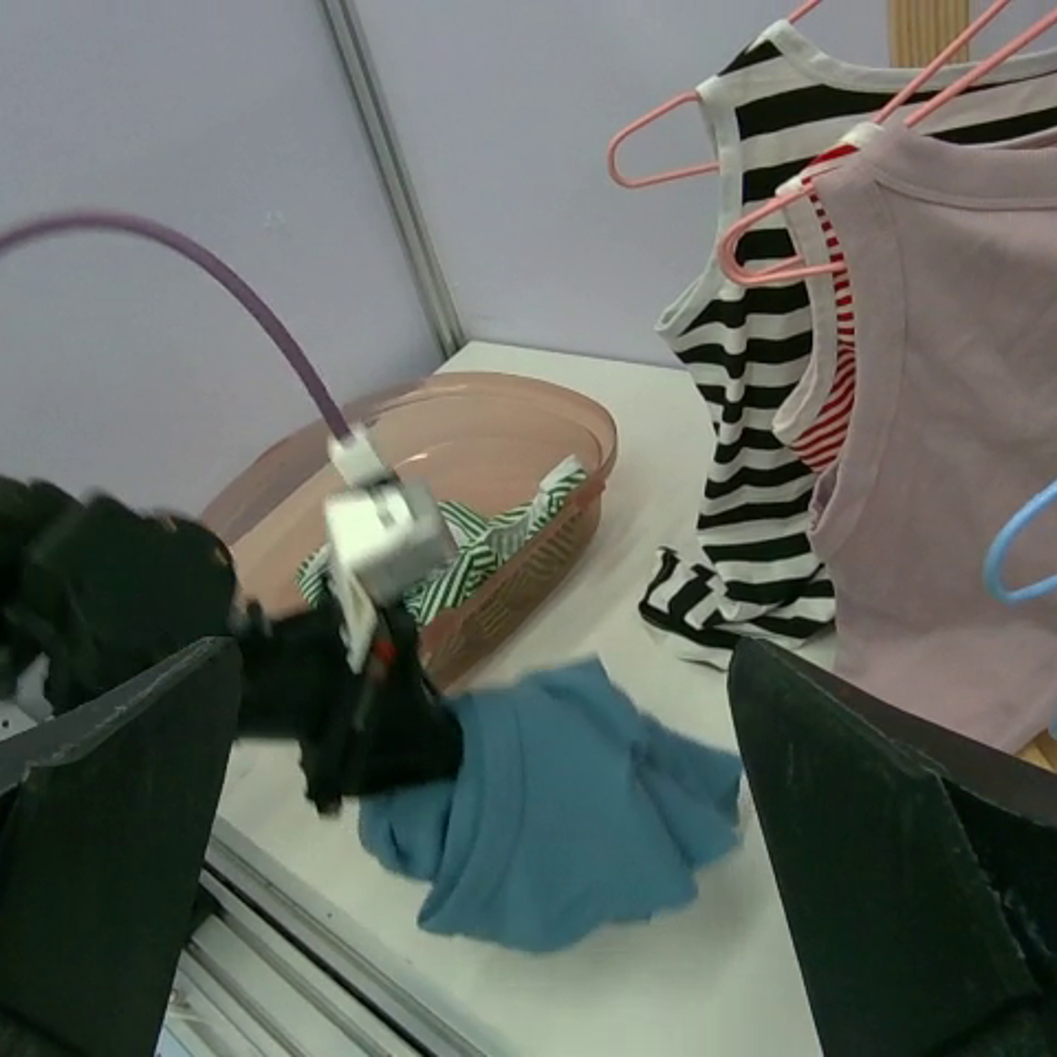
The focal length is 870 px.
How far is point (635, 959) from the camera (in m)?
0.541
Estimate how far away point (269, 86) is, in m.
0.949
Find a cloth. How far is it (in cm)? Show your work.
Location: (580, 815)
Opposite edges: (511, 689), (593, 928)
Size in pixels = √((593 − 511)² + (928 − 689)²) = 253 px
Physical size ≈ 12.5 cm
Distance = focal length × physical size / size in pixels = 870 × 12.5 / 253 = 43.0 cm
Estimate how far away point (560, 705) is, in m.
0.420
